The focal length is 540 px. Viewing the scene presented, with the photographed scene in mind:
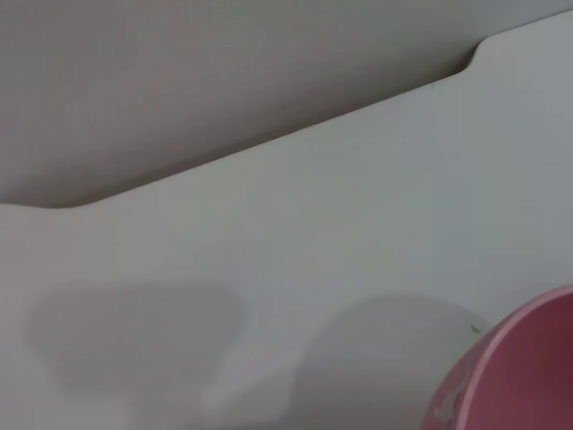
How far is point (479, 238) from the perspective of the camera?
349 millimetres

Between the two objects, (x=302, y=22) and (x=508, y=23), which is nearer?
(x=302, y=22)

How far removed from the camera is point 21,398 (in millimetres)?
256

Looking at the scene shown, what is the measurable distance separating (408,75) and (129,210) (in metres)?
0.253

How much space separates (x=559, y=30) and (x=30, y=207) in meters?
0.454

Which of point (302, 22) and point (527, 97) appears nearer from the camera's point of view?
point (302, 22)

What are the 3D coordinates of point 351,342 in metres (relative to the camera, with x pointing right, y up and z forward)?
(0.038, -0.068, 0.297)

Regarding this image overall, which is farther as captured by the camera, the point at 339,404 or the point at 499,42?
the point at 499,42

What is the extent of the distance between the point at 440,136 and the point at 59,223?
26.1cm

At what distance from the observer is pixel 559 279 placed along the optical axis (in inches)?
13.45

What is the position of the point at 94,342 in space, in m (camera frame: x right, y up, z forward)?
(-0.093, -0.063, 0.275)

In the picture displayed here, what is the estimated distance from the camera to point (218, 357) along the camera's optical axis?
11.05 inches

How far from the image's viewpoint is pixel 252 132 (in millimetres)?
388

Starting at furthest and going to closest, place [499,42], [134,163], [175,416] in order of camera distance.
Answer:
[499,42]
[134,163]
[175,416]

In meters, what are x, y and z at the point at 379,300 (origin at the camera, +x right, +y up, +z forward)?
(0.057, -0.048, 0.313)

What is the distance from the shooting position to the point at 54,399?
0.845ft

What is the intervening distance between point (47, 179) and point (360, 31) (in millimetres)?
217

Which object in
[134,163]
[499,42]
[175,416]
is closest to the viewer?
[175,416]

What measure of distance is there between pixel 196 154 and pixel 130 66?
0.327ft

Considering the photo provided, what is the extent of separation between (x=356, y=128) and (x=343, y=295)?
0.429 feet

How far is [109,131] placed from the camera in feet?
1.025

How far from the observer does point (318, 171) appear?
1.174 ft

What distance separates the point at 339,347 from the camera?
0.294m
